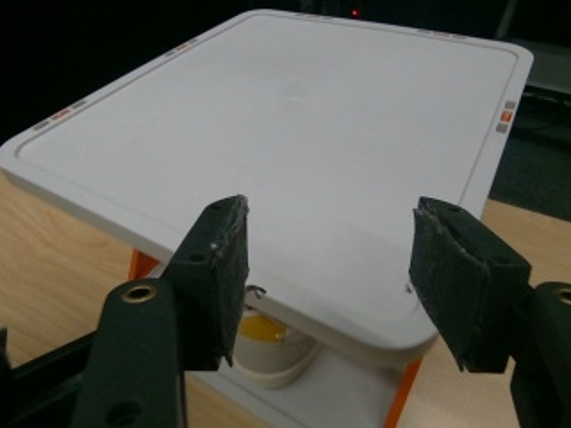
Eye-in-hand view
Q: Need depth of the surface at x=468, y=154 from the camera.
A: approx. 19 cm
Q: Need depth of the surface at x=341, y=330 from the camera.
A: approx. 12 cm
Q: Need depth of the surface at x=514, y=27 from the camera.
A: approx. 139 cm
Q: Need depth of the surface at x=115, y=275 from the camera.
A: approx. 37 cm
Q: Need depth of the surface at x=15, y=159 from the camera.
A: approx. 21 cm
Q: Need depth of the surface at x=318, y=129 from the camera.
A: approx. 21 cm
